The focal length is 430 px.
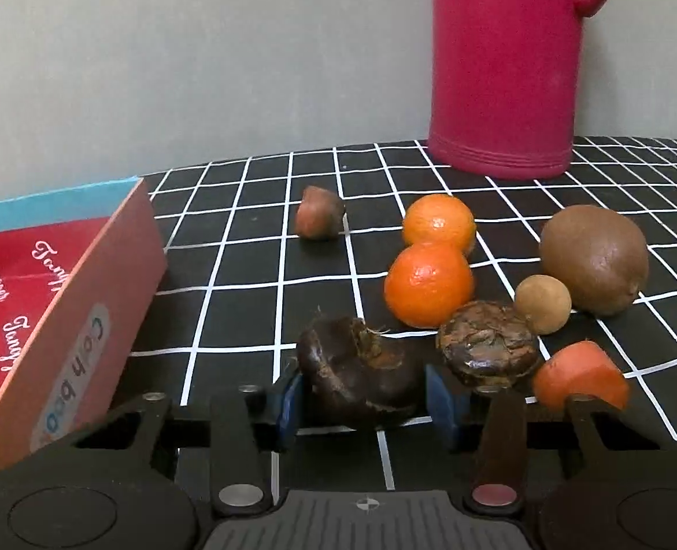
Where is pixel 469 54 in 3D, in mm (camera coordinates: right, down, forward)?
(95, -165, 282)

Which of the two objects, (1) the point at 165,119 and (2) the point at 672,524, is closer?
(2) the point at 672,524

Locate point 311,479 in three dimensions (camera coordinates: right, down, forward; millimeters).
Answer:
(-10, 70, 136)

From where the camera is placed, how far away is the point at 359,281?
0.22m

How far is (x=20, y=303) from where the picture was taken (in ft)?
0.71

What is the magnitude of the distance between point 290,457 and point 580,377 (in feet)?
0.34

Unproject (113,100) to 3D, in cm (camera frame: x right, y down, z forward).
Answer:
(-23.0, -17.3, 36.8)

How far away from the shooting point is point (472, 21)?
0.27m

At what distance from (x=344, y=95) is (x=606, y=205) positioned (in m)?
0.25

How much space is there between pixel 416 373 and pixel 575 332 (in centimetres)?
10.1

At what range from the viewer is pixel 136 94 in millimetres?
368

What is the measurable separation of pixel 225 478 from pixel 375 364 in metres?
0.07

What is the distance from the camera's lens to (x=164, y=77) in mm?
363

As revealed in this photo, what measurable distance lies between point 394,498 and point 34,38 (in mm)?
500

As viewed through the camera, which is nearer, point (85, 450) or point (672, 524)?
point (672, 524)

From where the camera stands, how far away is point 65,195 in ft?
0.70

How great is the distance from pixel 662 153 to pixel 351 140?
349mm

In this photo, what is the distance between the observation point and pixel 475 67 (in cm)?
28.4

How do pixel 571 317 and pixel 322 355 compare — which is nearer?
pixel 322 355

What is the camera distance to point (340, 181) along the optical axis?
32.8 cm

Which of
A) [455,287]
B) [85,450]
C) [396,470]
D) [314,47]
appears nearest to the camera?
[85,450]

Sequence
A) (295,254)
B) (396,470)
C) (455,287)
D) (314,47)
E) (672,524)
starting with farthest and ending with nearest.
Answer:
(314,47) > (295,254) > (455,287) > (396,470) > (672,524)

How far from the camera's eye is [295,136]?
15.97 inches
